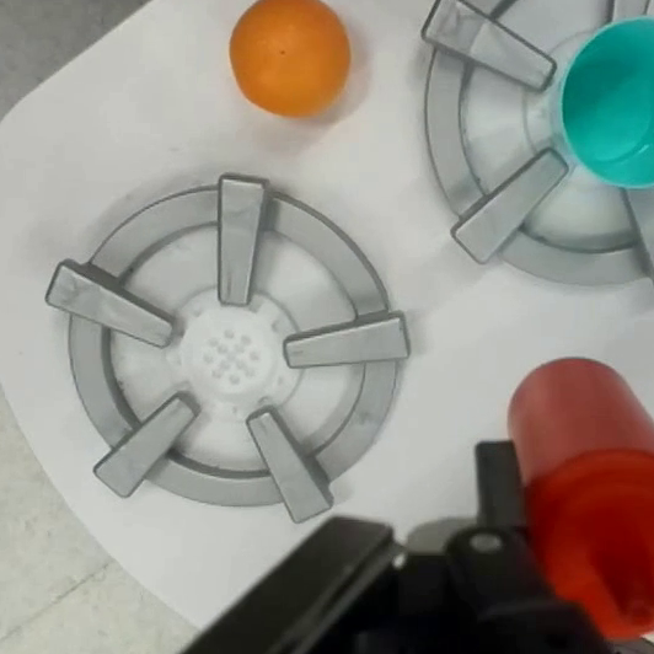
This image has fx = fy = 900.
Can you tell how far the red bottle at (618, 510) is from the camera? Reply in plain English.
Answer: The red bottle at (618, 510) sits 15.3 cm from the camera.
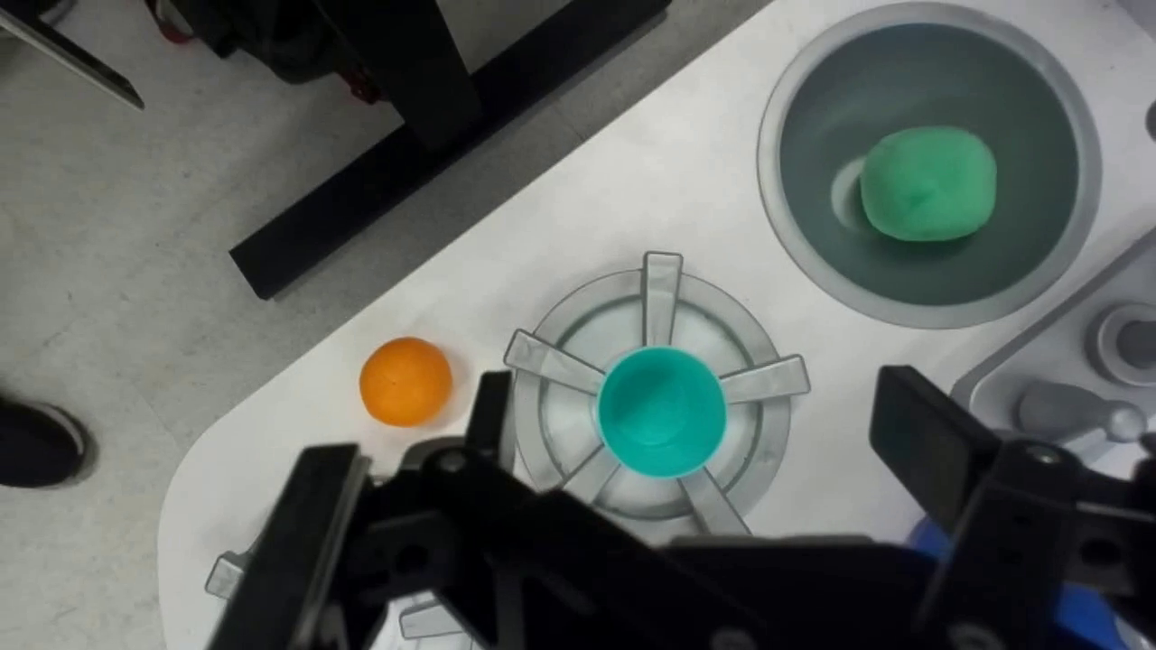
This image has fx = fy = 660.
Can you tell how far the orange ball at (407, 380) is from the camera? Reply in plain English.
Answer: The orange ball at (407, 380) sits 29.9 cm from the camera.
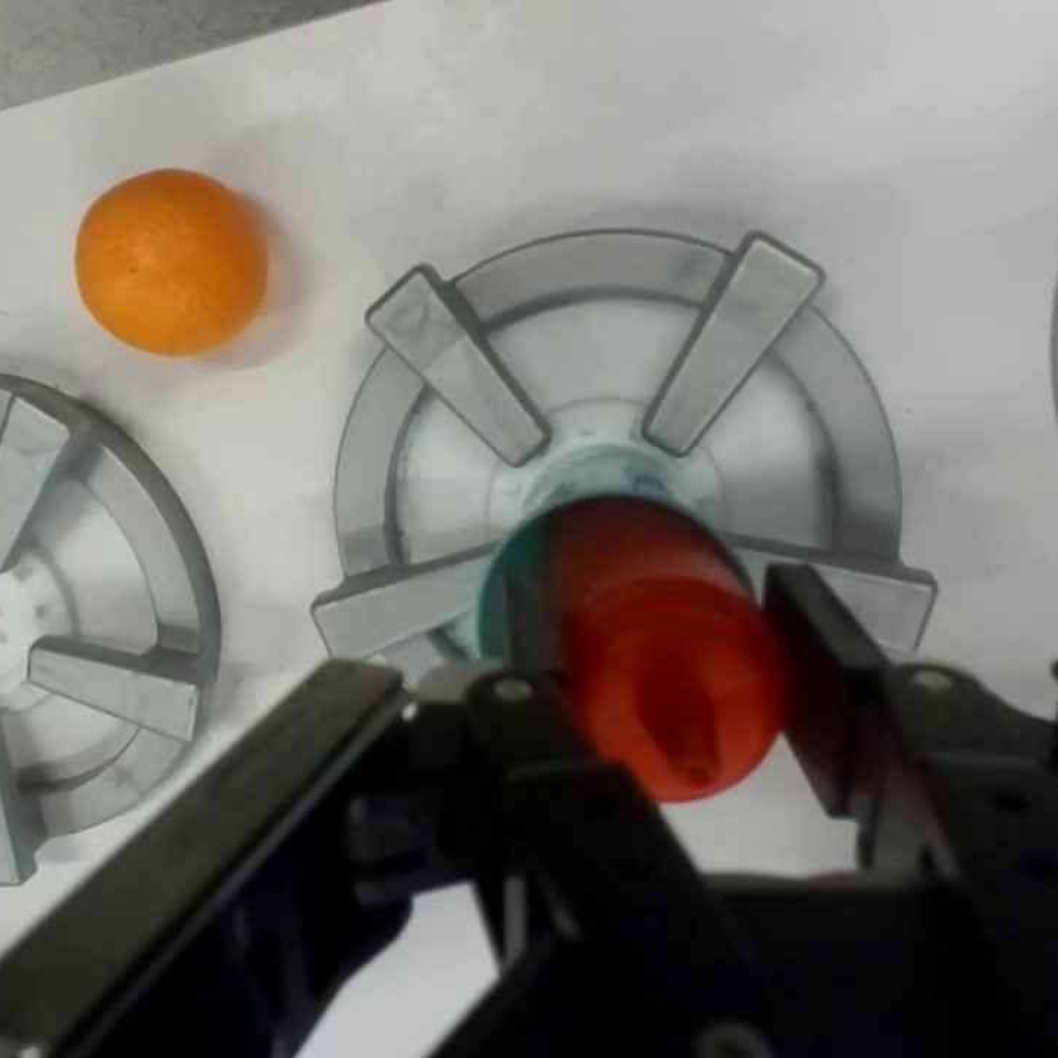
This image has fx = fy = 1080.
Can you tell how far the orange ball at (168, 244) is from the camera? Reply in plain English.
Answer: The orange ball at (168, 244) sits 23.1 cm from the camera.
